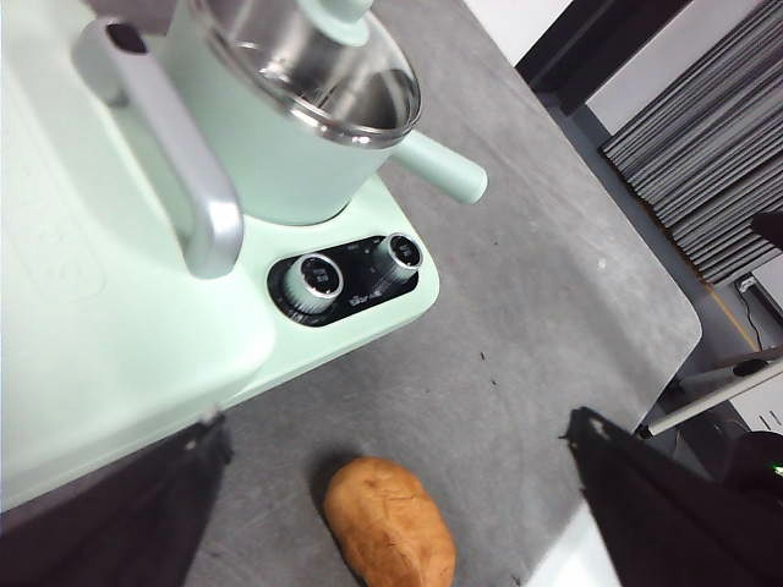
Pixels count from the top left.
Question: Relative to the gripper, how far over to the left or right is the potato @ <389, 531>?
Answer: 0.7cm to the left.

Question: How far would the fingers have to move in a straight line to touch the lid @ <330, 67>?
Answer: 27.2cm.

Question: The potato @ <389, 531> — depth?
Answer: 31.6cm.

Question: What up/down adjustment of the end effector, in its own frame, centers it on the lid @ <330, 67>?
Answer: 8.1cm up.

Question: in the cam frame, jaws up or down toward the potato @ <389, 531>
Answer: Down.

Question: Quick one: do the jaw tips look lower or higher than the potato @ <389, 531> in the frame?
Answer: Higher.

